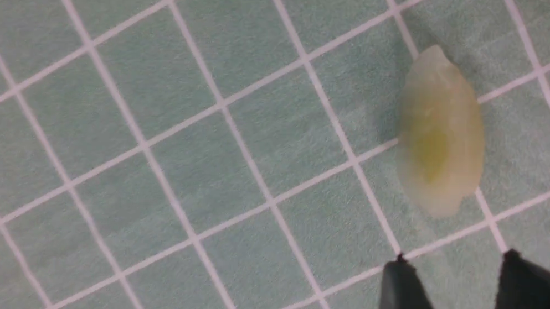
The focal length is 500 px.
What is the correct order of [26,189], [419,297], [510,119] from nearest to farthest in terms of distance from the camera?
[419,297] < [510,119] < [26,189]

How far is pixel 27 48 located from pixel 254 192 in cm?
11.9

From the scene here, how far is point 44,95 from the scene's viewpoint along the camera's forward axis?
8.81 inches

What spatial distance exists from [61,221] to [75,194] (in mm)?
15

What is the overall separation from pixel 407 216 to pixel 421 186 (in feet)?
0.076

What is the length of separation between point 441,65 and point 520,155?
5.5 cm

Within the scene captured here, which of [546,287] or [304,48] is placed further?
[304,48]

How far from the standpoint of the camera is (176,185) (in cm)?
22.4

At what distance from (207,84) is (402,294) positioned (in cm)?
14.6

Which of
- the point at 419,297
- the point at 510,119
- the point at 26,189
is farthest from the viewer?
the point at 26,189

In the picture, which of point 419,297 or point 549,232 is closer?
point 419,297

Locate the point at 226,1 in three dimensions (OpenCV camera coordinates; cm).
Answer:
(-2.0, -6.4, 21.3)

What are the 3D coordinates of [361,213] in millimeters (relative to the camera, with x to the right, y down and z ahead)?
(38, 26, 219)

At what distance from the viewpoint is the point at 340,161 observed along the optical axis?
217mm

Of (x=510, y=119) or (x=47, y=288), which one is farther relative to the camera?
(x=47, y=288)

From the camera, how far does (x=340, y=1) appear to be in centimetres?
20.9

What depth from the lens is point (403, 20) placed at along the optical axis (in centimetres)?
20.8

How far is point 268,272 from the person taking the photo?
0.741 feet

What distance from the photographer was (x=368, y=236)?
22.1 centimetres

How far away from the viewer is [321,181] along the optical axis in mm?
219

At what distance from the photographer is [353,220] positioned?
0.220 m

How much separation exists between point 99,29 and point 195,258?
0.110 m

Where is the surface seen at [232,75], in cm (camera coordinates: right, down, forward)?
(-1.8, -3.4, 21.6)
